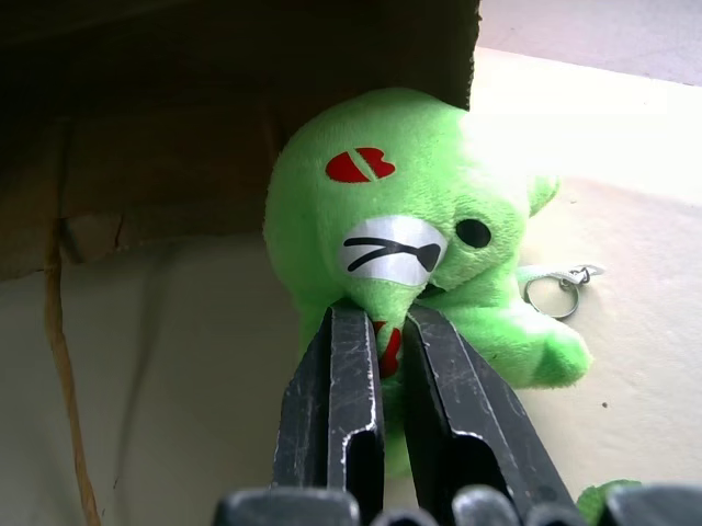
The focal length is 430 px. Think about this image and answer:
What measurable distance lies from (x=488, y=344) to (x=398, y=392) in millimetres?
25

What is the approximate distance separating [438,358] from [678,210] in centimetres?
14.0

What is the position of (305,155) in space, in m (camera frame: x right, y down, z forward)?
(-0.009, -0.025, 0.101)

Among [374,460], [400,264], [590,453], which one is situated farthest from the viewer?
[590,453]

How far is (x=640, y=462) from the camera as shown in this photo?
0.394ft

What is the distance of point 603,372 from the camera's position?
0.132m

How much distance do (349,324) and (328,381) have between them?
17 mm

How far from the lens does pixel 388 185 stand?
91 millimetres

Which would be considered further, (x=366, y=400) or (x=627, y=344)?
(x=627, y=344)

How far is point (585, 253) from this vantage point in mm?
151

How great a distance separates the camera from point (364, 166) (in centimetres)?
9.4

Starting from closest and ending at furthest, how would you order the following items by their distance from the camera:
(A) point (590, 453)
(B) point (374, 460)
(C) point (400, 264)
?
(B) point (374, 460) → (C) point (400, 264) → (A) point (590, 453)

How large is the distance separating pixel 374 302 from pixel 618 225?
119 mm

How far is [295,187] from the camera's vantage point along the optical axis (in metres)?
0.100

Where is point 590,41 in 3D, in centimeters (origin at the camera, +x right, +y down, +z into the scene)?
(11.7, -10.6, 20.4)

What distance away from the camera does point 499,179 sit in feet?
0.314

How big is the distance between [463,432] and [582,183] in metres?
0.139

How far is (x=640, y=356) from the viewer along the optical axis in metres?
0.133

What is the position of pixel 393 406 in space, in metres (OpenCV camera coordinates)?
(0.009, 0.028, 0.084)

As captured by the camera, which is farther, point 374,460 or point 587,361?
point 587,361

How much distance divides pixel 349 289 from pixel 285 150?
0.042 meters

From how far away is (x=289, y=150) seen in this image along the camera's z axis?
10.6cm
